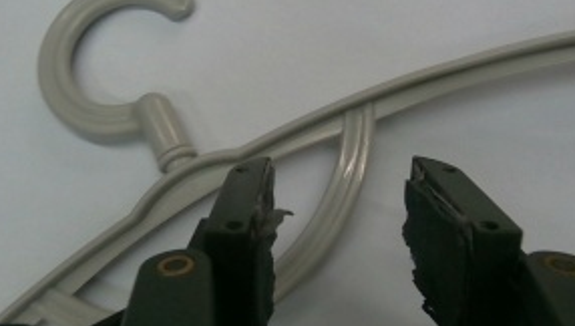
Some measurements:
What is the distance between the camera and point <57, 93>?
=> 0.162 m
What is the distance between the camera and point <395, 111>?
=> 0.141 m
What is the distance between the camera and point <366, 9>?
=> 0.155 m
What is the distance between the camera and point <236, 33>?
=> 0.161 m
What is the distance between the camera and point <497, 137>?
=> 0.137 m
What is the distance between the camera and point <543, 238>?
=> 0.128 m
